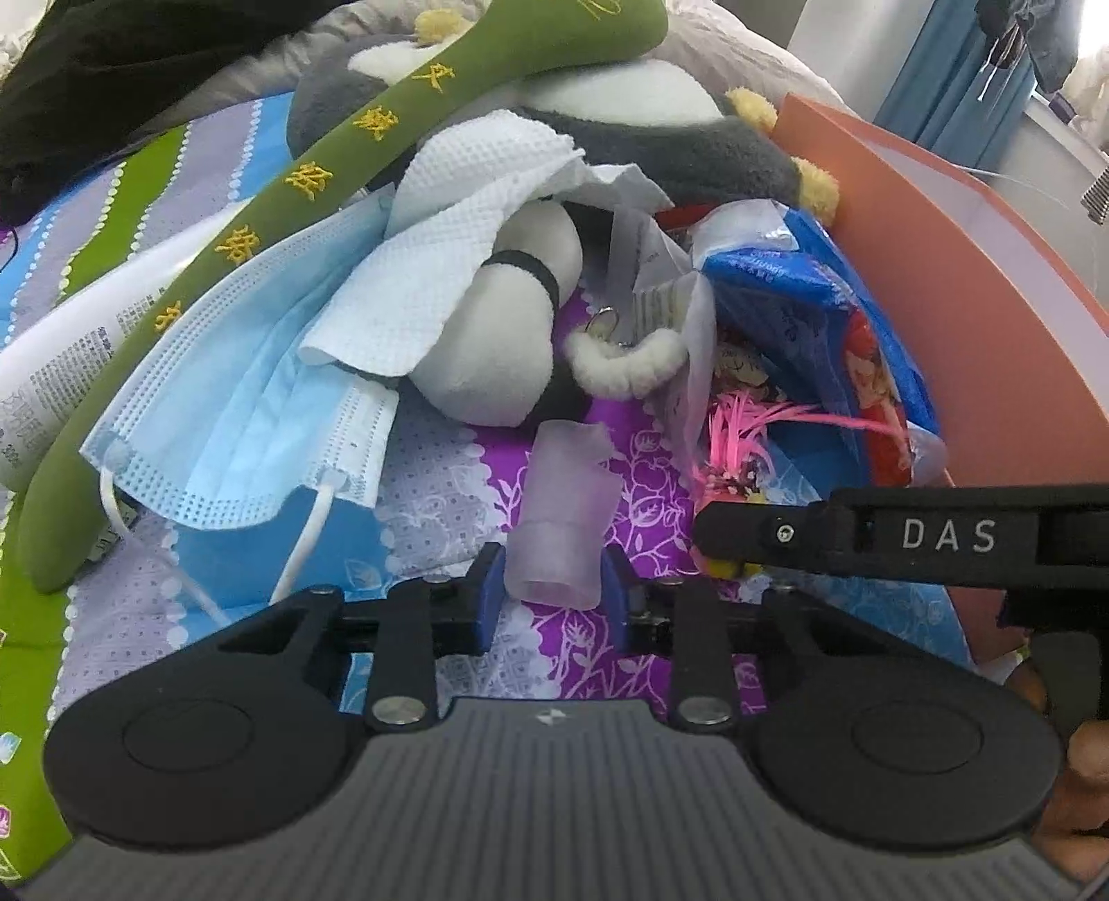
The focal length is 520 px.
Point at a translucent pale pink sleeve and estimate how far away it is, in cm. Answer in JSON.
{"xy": [561, 513], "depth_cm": 15.9}
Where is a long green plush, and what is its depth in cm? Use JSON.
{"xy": [387, 131], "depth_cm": 17.7}
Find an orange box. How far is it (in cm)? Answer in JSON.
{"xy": [971, 290], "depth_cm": 17.5}
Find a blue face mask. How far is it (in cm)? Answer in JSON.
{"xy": [236, 389], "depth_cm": 14.1}
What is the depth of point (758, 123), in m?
0.286
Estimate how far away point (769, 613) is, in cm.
9.0
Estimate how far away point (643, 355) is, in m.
0.171
